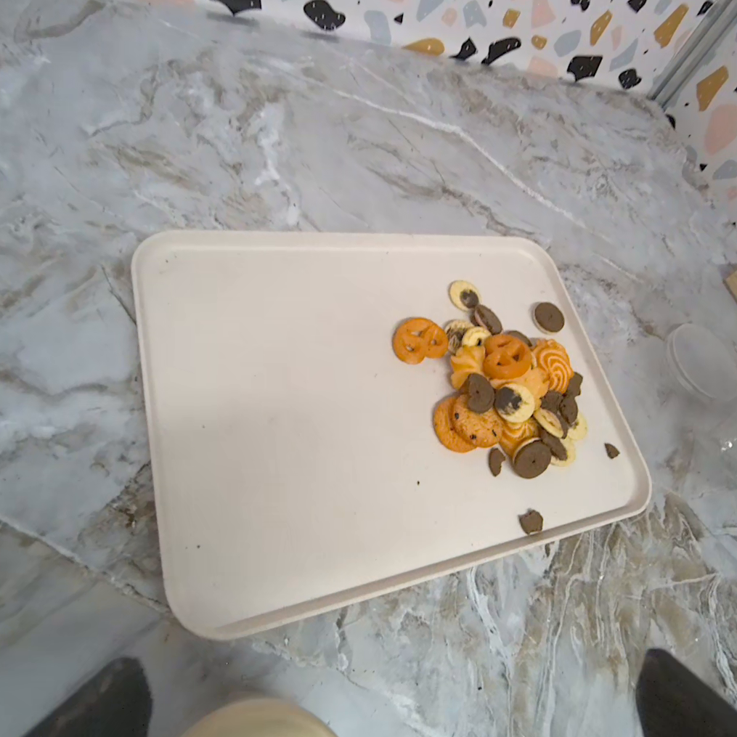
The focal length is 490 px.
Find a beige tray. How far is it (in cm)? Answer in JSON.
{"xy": [318, 506], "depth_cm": 32.0}
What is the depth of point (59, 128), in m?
0.372
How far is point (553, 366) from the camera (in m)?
0.404
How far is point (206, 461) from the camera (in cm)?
30.7
